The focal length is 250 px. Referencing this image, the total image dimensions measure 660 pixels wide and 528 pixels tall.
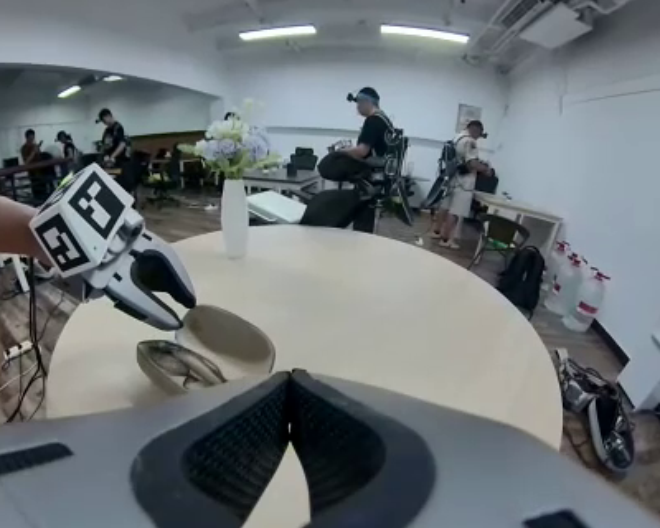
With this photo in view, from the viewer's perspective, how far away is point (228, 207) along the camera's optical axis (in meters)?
0.579

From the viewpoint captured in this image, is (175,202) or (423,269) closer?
(423,269)

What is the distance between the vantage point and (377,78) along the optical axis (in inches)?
146.19

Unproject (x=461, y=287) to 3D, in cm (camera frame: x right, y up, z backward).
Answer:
(34.4, -6.5, -63.0)

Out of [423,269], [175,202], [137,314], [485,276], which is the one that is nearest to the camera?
[137,314]

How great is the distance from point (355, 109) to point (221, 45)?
110.75 inches

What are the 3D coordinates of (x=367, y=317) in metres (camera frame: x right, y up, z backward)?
(0.073, -0.105, -0.486)

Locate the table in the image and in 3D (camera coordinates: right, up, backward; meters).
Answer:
(396, 301), at (0.148, -0.082, -0.551)

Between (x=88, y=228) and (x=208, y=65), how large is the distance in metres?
5.252

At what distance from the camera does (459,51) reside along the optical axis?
314.2 cm

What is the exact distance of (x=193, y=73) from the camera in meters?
3.189

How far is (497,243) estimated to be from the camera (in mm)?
2499

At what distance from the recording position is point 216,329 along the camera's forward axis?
12.39 inches

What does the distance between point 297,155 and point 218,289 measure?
4108 millimetres

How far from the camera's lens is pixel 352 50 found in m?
3.530

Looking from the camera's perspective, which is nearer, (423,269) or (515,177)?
(423,269)

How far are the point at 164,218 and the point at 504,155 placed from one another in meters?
5.442

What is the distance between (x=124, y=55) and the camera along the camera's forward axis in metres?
1.990
